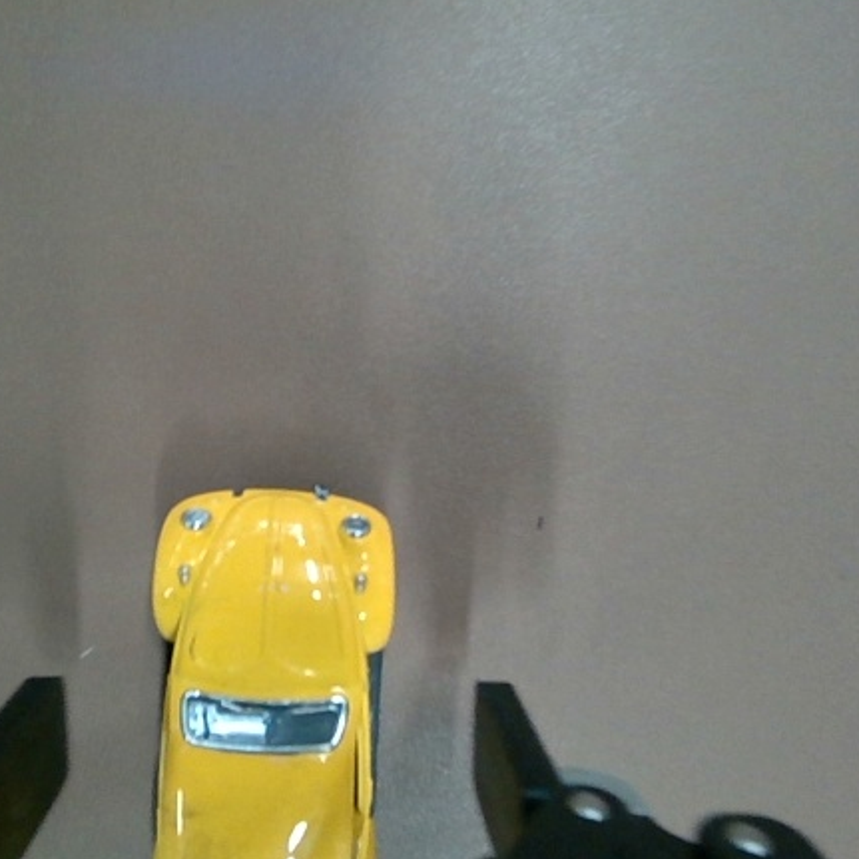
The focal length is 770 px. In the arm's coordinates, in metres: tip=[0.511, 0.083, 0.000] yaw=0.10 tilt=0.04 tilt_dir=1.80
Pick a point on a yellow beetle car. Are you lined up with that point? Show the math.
Yellow beetle car: pixel (266, 708)
Spot straight below the gripper: (277, 704)
Error right in the picture ≈ 0.000 m
Error up in the picture ≈ 0.015 m
Picture right, in the arm's axes = (cos(yaw), sin(yaw)) = (cos(0.10), sin(0.10)) = (0.995, 0.100)
Picture up, in the arm's axes = (-sin(yaw), cos(yaw)) = (-0.100, 0.995)
Move = error right × picture right + error up × picture up = 0.000 × (0.995, 0.100) + 0.015 × (-0.100, 0.995) = (-0.002, 0.015) m
Goal = tip + move = (0.511, 0.083) + (-0.002, 0.015) = (0.509, 0.098) m
Distance to move = √((-0.002)² + 0.015²) = 0.015 m
Lined up (within 0.02 m)? 0.015 < 0.02, so yes
